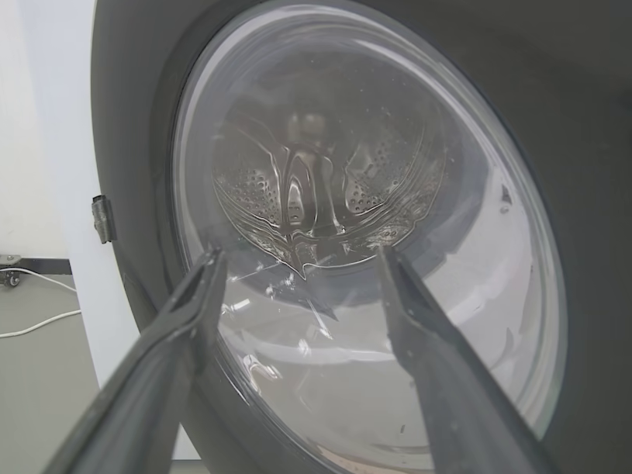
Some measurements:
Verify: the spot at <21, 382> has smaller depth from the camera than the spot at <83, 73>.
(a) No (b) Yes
a
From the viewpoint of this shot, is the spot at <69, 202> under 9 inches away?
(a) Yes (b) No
b
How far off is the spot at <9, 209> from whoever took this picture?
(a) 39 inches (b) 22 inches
a
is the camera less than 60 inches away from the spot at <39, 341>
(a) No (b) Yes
b
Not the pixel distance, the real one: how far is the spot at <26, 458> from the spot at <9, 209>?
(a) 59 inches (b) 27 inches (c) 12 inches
b
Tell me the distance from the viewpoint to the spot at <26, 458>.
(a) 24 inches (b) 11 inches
a
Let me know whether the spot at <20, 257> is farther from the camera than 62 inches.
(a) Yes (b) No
b
